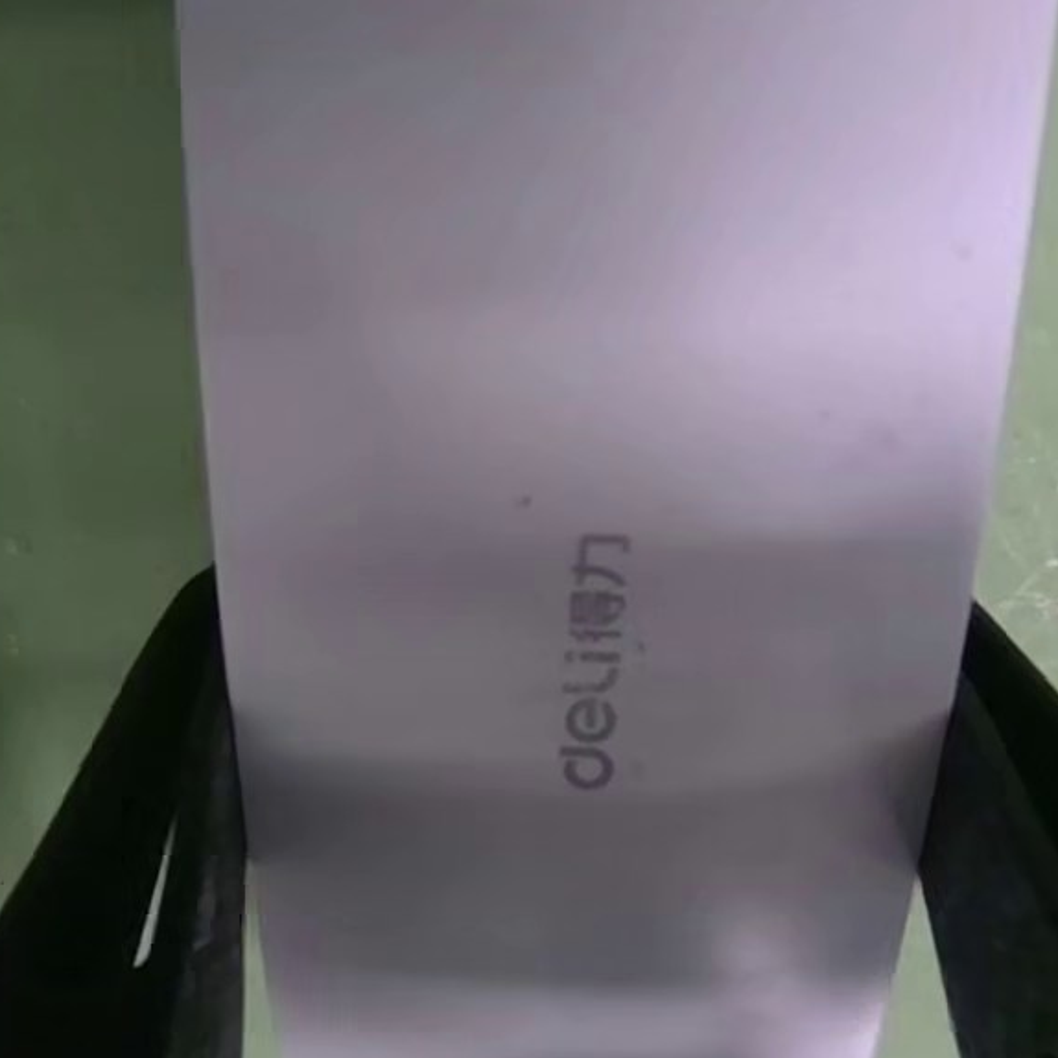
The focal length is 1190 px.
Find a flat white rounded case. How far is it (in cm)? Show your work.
Position in the image: (587, 341)
Opposite edges: (218, 569), (974, 569)
Size in pixels = 974 − 218 = 756 px
Real size ≈ 6.3 cm
Depth = focal length × real size / size in pixels = 1190 × 6.3 / 756 = 9.9 cm
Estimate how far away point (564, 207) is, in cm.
8.7
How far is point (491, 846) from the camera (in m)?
0.111
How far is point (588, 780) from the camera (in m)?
0.107
